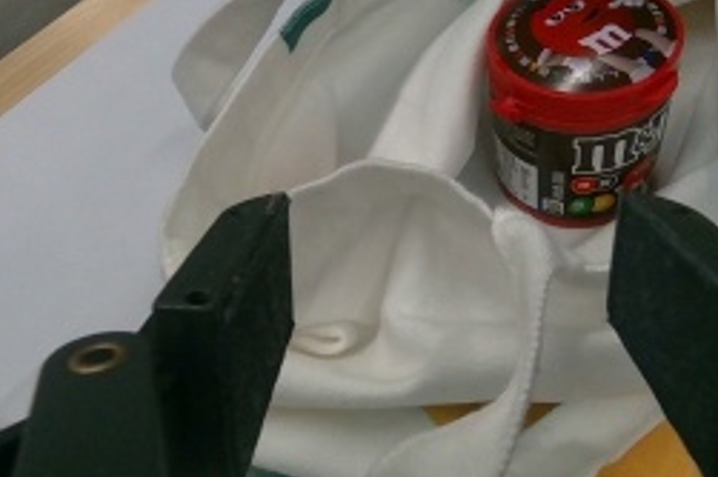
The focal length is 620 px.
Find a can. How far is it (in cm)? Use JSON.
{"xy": [584, 35], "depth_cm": 20.4}
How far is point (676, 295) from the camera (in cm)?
8.4
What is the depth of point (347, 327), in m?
0.179
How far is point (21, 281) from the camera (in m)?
0.286
